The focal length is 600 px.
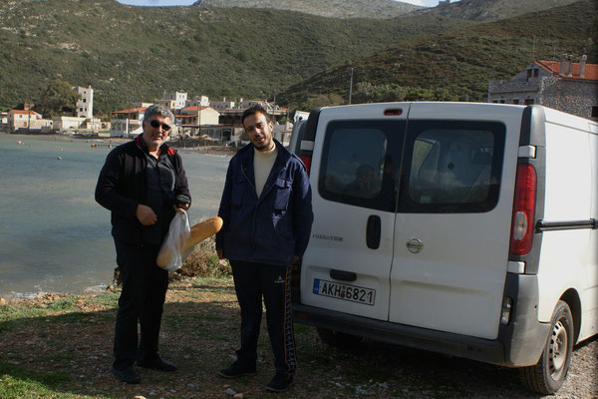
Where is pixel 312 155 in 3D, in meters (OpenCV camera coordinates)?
(0.11, -0.36, 4.87)

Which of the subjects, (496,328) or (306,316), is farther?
(306,316)

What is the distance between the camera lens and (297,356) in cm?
537

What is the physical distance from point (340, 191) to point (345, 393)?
4.99 ft

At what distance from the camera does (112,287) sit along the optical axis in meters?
9.05

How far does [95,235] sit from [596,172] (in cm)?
1744

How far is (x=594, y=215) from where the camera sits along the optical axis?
15.9ft

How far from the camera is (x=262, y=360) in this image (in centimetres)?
514

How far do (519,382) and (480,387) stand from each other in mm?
396

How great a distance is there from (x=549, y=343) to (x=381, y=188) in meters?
1.68

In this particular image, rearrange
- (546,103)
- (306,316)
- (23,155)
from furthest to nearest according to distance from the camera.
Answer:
(23,155)
(546,103)
(306,316)

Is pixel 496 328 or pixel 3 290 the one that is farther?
pixel 3 290

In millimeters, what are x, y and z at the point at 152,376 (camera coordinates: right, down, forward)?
(-1122, 1360, 4602)

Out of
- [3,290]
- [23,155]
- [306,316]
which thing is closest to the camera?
[306,316]

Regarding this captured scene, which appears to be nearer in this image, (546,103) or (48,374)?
(48,374)

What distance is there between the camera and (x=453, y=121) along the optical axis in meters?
4.22

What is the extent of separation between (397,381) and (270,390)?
3.51 feet

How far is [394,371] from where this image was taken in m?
5.02

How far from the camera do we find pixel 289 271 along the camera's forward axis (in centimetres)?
446

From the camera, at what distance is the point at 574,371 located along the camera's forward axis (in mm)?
5254

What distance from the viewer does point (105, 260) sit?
15461 mm

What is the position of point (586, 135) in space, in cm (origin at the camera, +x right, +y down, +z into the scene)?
(226, -51, 471)

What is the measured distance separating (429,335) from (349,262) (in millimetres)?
793
